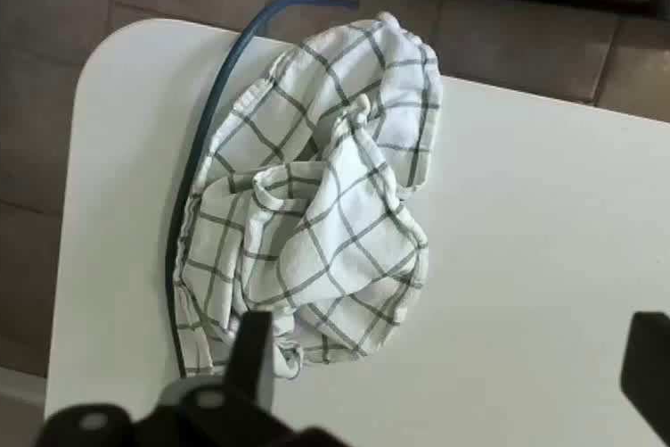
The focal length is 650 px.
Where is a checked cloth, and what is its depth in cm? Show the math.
Pixel: (304, 249)
Opposite edges: (291, 376), (320, 34)
Apparent size = √((320 − 291)² + (376 − 34)²) = 343 px
True size ≈ 27.7 cm
Distance = focal length × true size / apparent size = 650 × 27.7 / 343 = 52.5 cm
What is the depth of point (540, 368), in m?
0.548
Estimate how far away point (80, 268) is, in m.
0.587
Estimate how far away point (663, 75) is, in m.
1.246
